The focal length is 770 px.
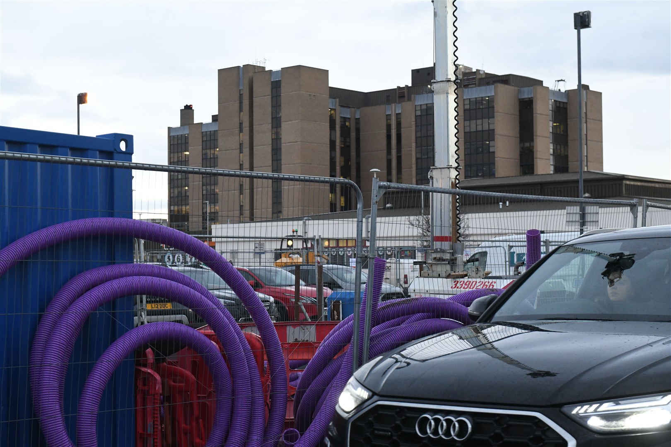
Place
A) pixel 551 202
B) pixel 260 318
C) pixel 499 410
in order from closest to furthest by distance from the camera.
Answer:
pixel 499 410 < pixel 260 318 < pixel 551 202

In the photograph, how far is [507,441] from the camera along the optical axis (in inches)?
122

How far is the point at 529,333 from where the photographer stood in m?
3.96

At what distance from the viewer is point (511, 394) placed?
10.5ft

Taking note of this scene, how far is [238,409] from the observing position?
5.97 meters

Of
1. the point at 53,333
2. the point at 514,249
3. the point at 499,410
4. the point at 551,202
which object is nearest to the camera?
the point at 499,410

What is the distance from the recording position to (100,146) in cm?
605

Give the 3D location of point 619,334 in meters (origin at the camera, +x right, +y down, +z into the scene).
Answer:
(1.39, 0.54, 3.75)

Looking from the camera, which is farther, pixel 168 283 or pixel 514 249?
pixel 514 249

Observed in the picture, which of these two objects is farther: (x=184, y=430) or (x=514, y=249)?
(x=514, y=249)

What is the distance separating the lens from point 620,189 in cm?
6988

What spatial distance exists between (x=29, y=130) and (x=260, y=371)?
286 cm

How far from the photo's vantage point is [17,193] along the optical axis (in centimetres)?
544

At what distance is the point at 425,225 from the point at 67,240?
512 inches

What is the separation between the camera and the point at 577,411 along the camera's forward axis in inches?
121

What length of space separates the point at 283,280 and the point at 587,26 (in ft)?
69.0

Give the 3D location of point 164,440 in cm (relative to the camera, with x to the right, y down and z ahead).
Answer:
(-140, 179, 630)

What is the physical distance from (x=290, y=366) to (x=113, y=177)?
378 cm

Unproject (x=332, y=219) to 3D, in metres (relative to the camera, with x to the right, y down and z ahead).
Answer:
(-0.03, -0.04, 8.70)

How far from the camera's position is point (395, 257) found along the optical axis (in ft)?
28.8

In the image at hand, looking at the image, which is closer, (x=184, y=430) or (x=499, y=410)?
(x=499, y=410)

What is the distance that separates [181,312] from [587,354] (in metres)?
4.37

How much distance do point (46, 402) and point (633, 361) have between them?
12.3 ft
